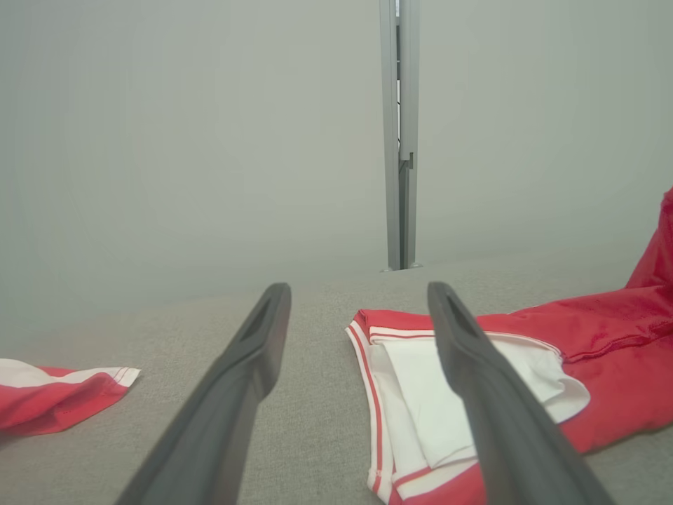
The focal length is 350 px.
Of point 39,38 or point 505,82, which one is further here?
point 505,82

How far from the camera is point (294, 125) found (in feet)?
2.229

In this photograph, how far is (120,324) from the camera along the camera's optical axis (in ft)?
1.464

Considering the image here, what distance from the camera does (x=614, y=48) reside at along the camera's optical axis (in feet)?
2.241

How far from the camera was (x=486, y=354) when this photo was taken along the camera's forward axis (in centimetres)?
7.3

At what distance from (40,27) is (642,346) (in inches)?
36.49

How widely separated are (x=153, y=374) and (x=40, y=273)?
0.579m

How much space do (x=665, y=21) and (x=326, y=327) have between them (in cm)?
99.9

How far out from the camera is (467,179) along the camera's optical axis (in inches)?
30.11

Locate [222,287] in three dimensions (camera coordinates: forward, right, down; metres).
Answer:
(0.781, -0.246, 0.077)

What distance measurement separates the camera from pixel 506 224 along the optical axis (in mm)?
817

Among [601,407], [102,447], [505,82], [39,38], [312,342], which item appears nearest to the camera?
[601,407]

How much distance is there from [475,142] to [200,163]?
572mm

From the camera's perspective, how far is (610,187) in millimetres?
811

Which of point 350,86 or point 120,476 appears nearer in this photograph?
point 120,476

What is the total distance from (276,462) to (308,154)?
0.576 metres

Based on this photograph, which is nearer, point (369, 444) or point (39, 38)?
point (369, 444)

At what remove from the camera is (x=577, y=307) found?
0.330 m

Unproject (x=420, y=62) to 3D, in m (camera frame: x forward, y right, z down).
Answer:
(0.663, 0.166, -0.375)

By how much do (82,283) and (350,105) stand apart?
0.656 metres

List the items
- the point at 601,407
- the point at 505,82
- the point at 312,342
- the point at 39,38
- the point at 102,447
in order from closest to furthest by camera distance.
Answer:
the point at 601,407
the point at 102,447
the point at 312,342
the point at 39,38
the point at 505,82

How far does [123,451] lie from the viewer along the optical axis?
0.258 m

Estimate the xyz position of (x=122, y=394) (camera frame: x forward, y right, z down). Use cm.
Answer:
(31.1, -18.4, 12.3)
